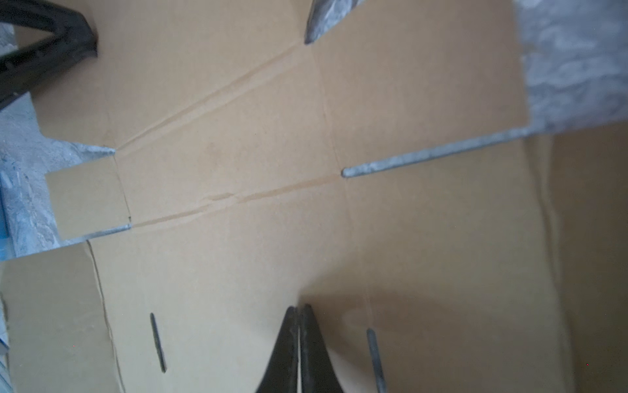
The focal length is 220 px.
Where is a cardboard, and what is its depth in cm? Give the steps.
Location: (88, 201)
Edges: (78, 165), (96, 231)
Size in pixels = √((96 - 78)² + (231 - 165)²) = 68 px
Physical size ≈ 5.1 cm
Depth = focal length · physical size / size in pixels = 220 · 5.1 / 68 = 16.5 cm
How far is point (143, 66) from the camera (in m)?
0.127
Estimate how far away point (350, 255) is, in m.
0.087
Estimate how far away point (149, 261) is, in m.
0.146
